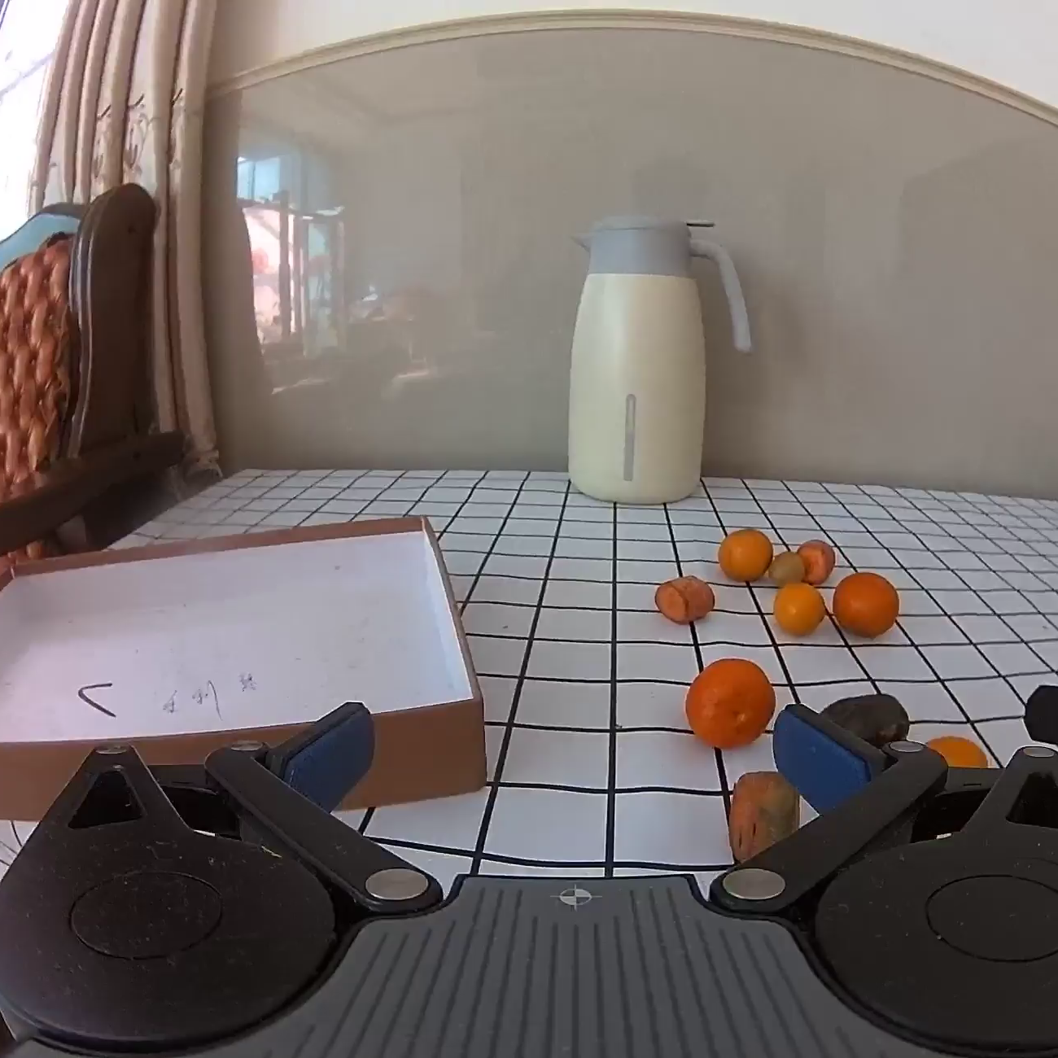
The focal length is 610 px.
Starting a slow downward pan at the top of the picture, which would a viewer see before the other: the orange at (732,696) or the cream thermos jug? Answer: the cream thermos jug
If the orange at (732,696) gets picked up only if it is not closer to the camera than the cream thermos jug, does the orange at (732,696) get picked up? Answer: no
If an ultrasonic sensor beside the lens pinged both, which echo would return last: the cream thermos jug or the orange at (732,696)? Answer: the cream thermos jug
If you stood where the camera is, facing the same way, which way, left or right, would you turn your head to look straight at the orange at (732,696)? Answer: right
